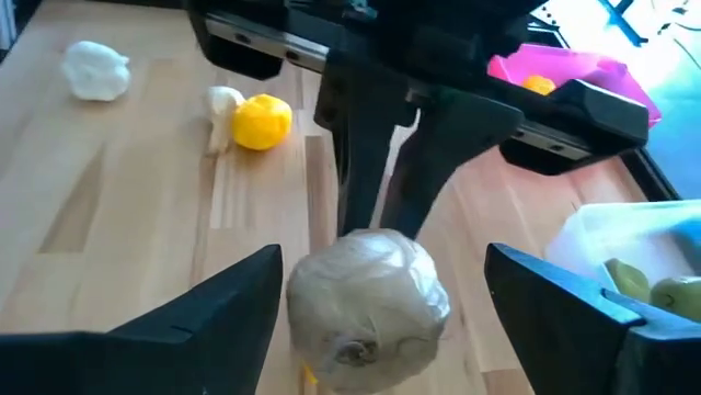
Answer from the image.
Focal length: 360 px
Estimate how far from the lens the pink basket is. I need it in m. A rough figure will do.
0.47
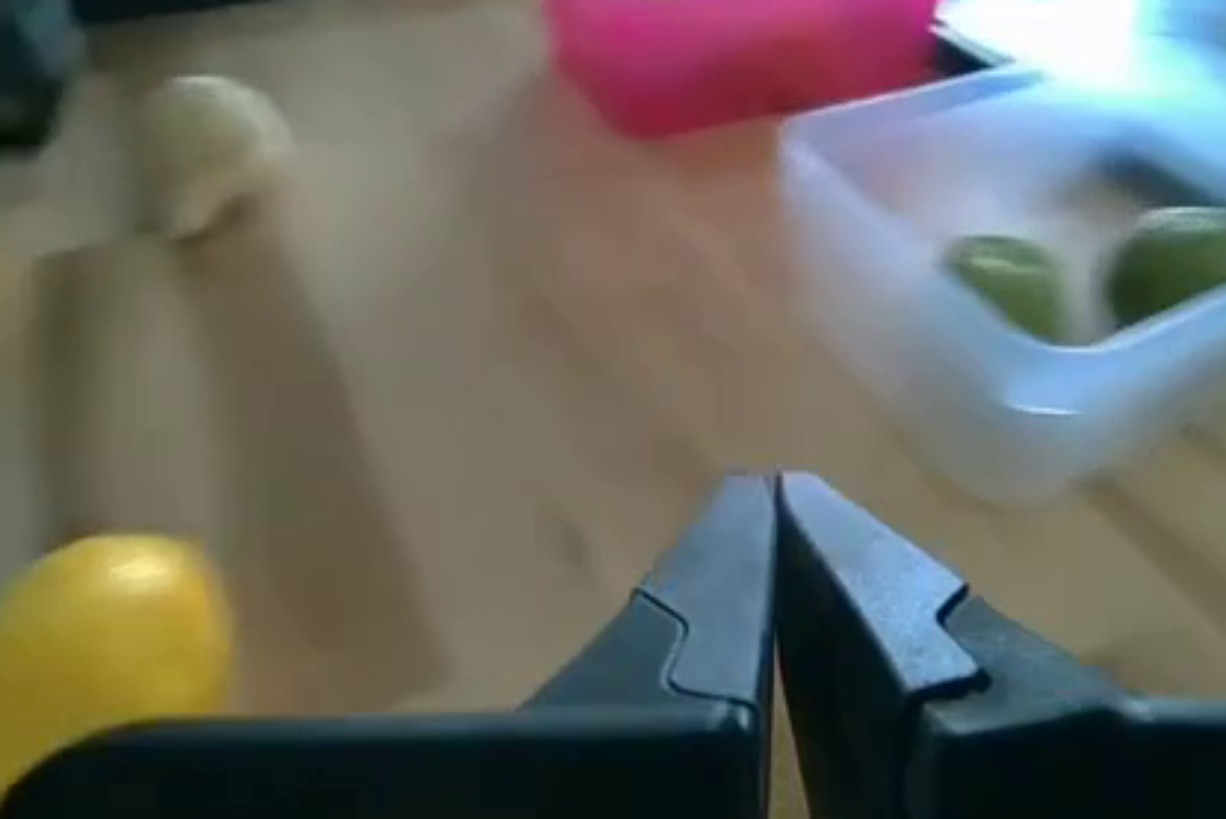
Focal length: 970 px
Estimate how far from the lens the lemon at pixel (96, 654) is. I need it in m. A rough figure will do.
0.18
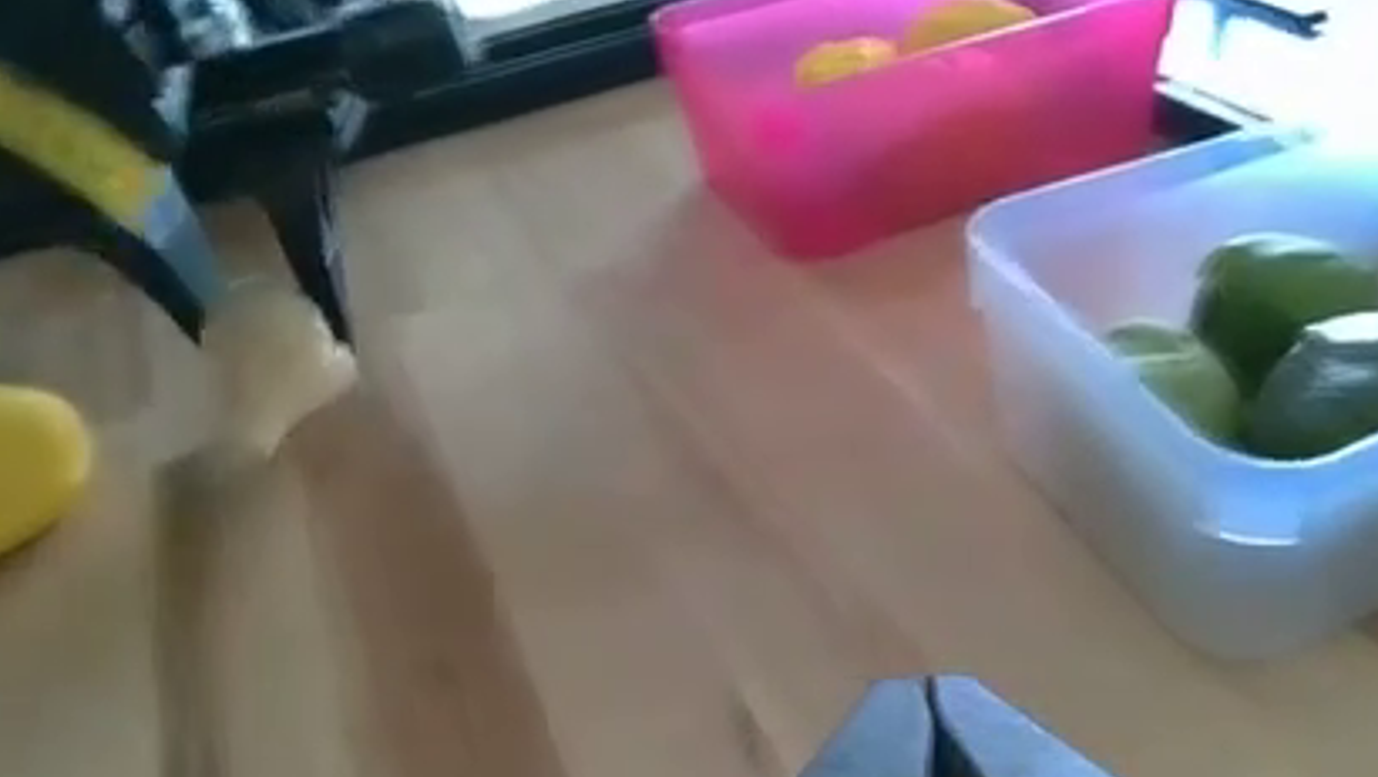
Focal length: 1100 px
Estimate how far from the lens the green lime at pixel (1372, 368) is. I need it in m. A rough figure will do.
0.25
